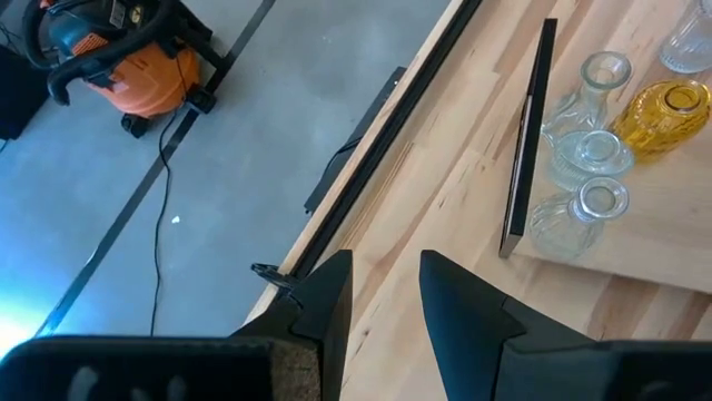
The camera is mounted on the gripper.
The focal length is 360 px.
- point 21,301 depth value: 184.0 cm
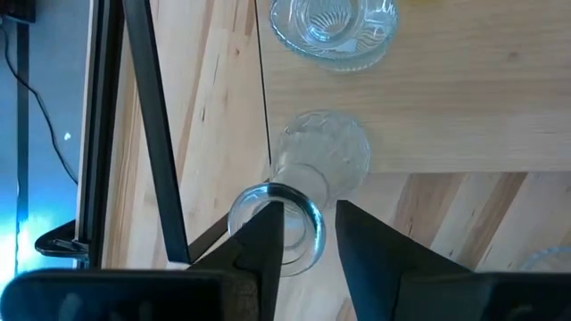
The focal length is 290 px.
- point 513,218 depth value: 25.1 cm
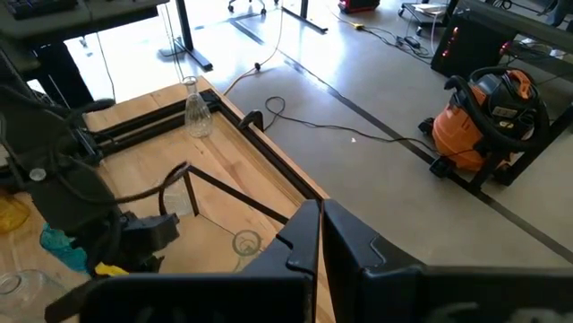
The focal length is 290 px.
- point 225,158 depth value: 69.2 cm
